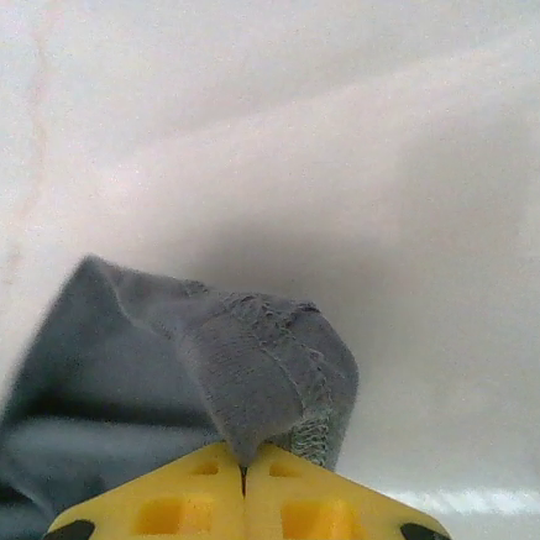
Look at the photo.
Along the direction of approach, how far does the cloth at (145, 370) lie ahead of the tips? 2.4 inches
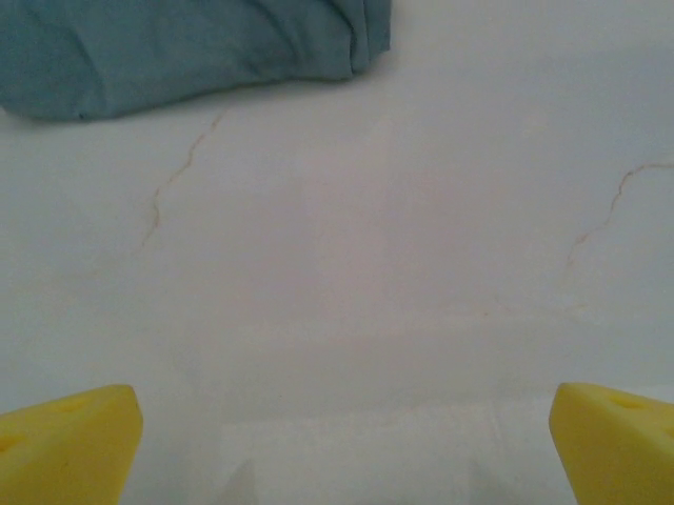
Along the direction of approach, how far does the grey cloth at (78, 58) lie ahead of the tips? 6.7 inches
